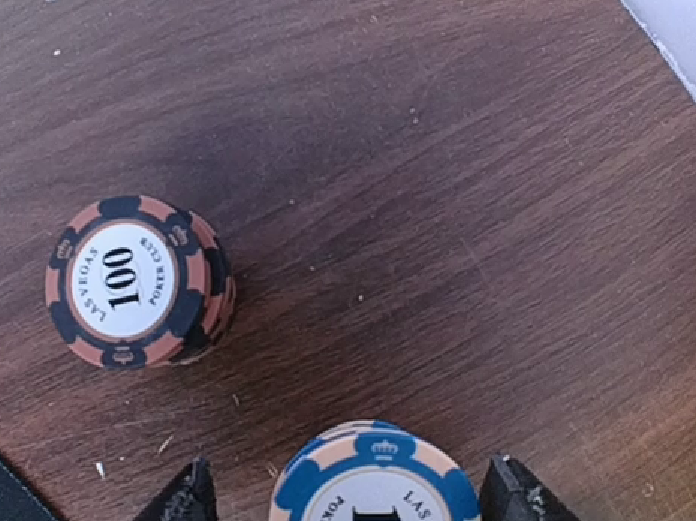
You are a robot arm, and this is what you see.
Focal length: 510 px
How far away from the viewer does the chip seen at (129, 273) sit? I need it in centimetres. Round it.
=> 10 centimeters
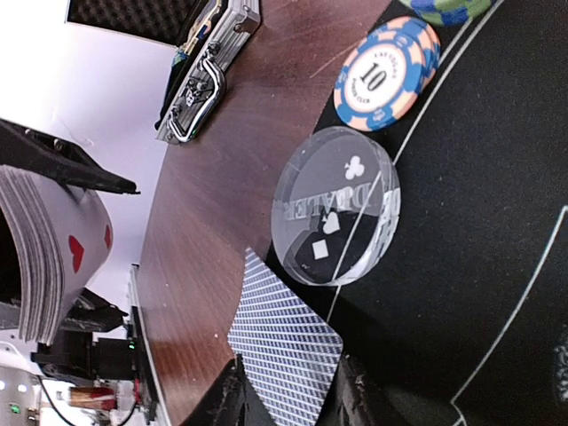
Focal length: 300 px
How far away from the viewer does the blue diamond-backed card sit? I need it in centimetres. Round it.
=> 12 centimeters
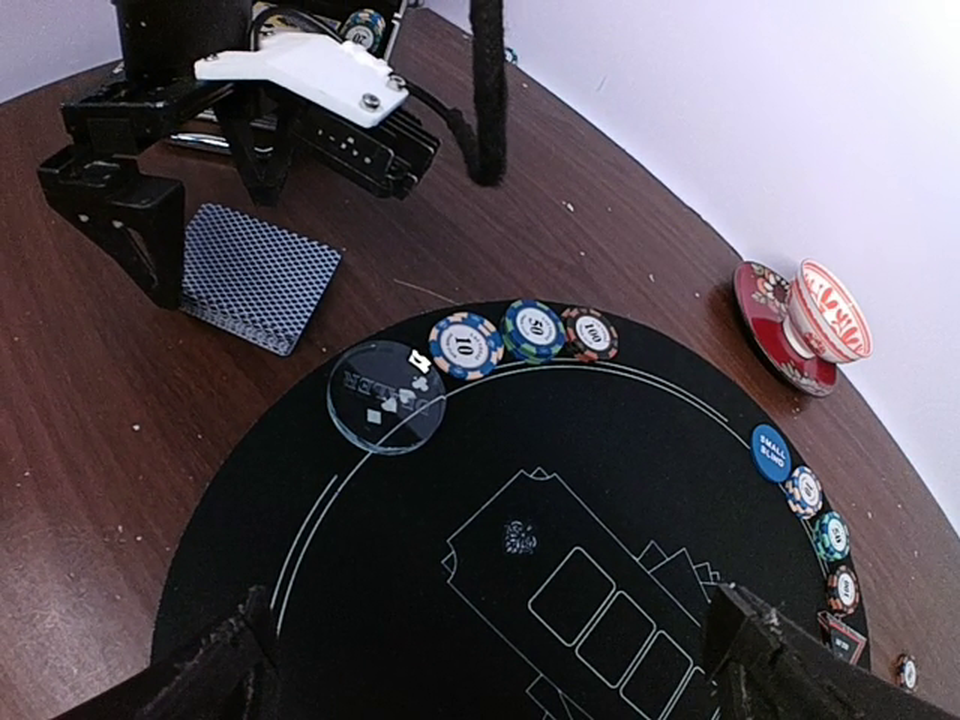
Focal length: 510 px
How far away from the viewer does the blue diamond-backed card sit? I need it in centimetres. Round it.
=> 25 centimeters
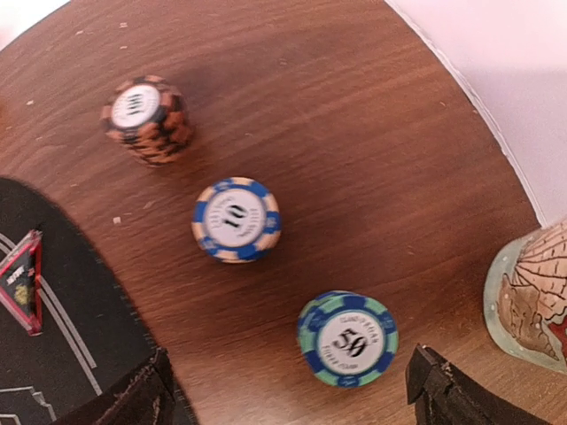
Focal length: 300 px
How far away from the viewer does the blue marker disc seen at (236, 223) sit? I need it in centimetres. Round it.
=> 14 centimeters
